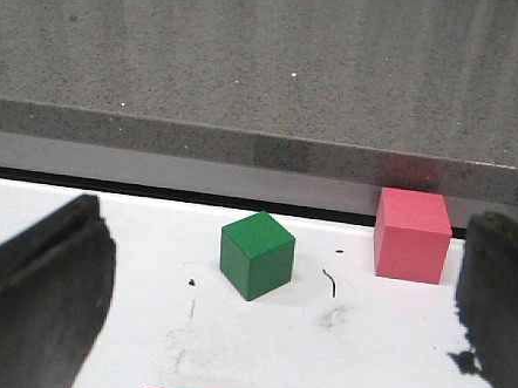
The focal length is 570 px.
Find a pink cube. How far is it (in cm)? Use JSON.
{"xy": [413, 226], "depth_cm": 51.6}
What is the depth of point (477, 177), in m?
0.563
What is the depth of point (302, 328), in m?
0.478
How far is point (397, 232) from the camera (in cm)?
51.5
